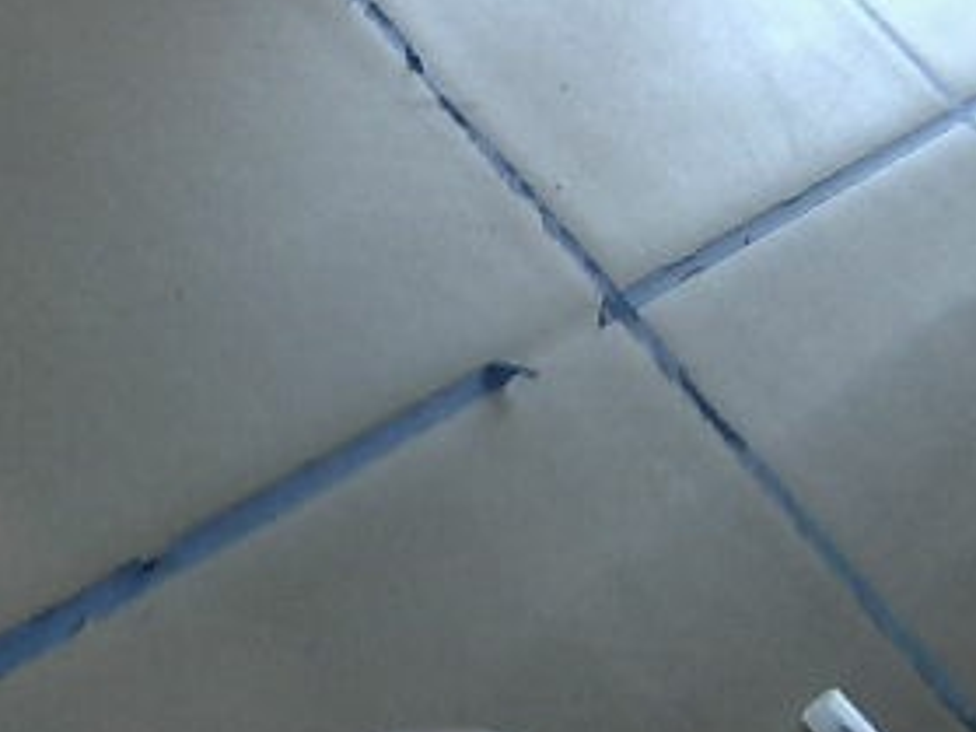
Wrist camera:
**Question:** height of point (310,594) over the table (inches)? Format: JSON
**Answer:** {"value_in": 0.0}

